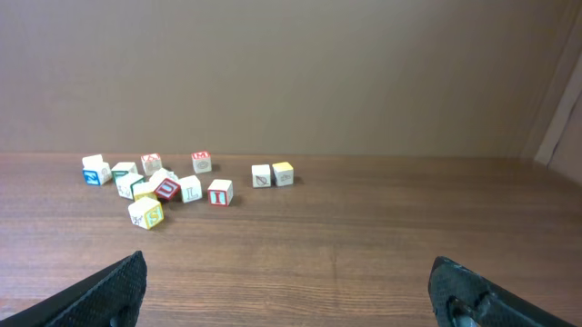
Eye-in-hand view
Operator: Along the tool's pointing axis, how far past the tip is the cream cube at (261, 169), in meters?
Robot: About 0.38 m.
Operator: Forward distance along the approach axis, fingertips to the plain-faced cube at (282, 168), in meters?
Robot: About 0.39 m.
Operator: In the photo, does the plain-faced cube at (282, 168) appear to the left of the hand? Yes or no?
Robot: Yes.
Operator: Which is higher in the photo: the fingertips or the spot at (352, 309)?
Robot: The fingertips.
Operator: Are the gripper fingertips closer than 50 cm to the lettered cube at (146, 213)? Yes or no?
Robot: Yes.
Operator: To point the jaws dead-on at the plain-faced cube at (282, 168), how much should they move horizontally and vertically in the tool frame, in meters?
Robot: 0.01 m to the left; 0.15 m down.
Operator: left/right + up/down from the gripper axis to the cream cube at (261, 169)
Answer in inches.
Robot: 2 in to the left; 6 in down.
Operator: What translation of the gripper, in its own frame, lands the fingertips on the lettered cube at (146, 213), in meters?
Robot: 0.19 m to the left; 0.15 m down; 0.26 m forward.
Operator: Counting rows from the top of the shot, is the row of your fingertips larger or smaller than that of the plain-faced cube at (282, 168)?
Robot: Larger.
